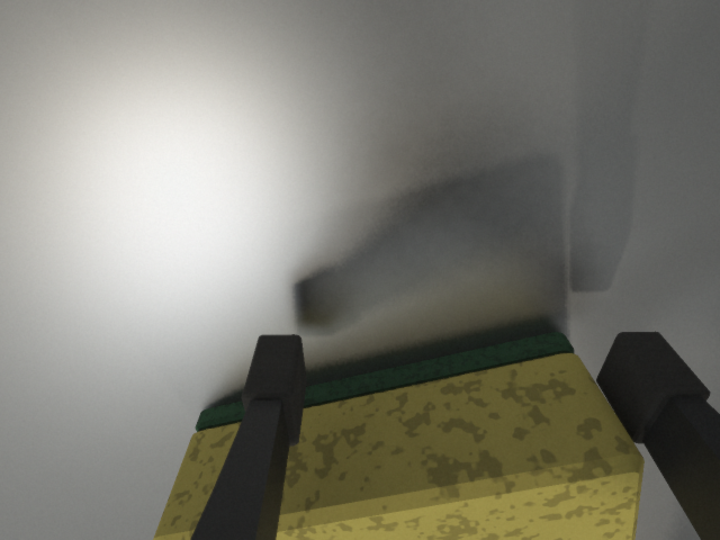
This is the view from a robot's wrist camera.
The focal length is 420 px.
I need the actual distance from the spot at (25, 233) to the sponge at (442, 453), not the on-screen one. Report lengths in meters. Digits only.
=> 0.093
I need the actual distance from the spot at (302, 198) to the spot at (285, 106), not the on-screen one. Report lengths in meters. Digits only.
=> 0.017
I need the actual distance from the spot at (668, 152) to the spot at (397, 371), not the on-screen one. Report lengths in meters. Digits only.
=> 0.071
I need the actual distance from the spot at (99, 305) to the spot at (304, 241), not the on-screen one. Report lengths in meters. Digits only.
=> 0.049
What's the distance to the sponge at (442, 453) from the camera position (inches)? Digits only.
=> 3.2
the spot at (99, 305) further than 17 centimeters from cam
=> nope
